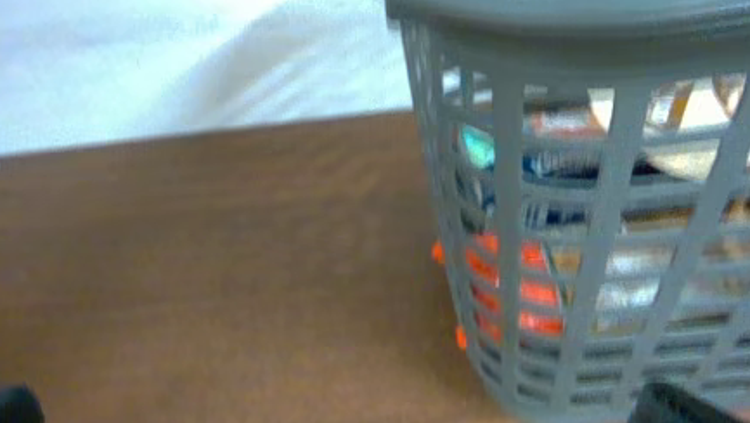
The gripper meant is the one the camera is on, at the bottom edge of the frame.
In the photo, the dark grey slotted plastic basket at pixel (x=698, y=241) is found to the right of the gripper.
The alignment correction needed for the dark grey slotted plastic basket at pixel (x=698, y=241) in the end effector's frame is 0.124 m to the right and 0.026 m down.
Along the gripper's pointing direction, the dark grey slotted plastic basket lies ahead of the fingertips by 0.108 m.
